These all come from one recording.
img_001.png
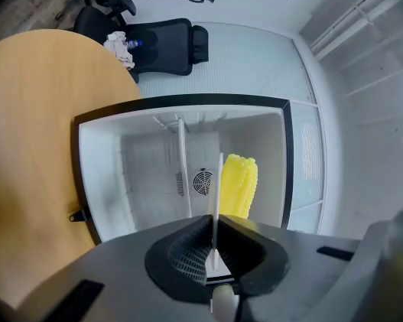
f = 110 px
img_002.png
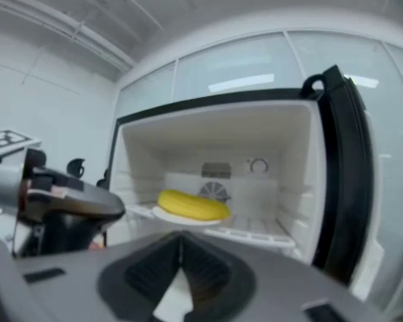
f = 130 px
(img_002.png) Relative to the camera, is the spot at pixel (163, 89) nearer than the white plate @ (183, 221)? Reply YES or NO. NO
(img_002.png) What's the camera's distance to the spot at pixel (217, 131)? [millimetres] Depth: 267 millimeters.
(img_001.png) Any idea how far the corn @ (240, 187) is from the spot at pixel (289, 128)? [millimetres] About 165 millimeters apart.
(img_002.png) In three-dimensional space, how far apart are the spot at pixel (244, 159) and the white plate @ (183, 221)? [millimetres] 235 millimeters
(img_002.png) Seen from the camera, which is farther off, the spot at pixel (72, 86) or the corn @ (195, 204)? The spot at pixel (72, 86).
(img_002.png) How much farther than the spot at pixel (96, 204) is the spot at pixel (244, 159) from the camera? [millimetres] By about 265 millimeters.
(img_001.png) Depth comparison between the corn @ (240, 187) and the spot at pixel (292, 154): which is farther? Probably the spot at pixel (292, 154).
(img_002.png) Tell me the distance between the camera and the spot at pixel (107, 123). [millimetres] Around 1659 millimeters.
